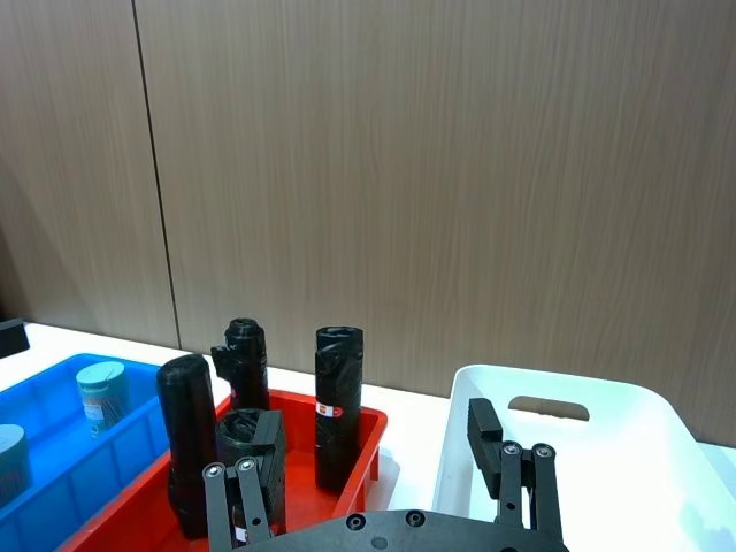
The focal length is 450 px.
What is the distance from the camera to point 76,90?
2.128ft

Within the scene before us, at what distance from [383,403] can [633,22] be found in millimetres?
510

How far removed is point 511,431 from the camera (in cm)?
47.7

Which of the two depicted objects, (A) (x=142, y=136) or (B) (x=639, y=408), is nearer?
(B) (x=639, y=408)

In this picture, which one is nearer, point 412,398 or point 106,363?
point 106,363

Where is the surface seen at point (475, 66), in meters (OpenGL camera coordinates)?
(0.119, 0.228, -0.487)

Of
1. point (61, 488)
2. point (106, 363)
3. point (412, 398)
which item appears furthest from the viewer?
point (412, 398)

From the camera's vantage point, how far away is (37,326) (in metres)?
0.814

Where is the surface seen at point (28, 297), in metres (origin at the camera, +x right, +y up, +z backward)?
(-0.609, -0.037, -0.809)

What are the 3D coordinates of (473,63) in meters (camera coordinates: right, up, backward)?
(0.116, 0.231, -0.488)

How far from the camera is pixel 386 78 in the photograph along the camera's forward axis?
0.521m

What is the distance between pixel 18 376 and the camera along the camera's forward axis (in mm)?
654

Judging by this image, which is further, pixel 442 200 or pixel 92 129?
pixel 92 129

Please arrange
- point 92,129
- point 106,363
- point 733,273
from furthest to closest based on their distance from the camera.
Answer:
point 92,129 > point 106,363 > point 733,273

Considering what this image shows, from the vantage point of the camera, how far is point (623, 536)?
40.3 centimetres

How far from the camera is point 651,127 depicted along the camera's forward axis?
45.2cm

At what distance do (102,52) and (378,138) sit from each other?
411 millimetres

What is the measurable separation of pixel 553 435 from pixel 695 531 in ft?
0.466

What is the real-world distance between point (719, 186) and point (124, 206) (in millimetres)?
760

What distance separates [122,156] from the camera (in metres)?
0.661

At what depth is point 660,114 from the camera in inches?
17.57

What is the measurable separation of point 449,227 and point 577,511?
325 millimetres

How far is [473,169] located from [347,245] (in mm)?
186
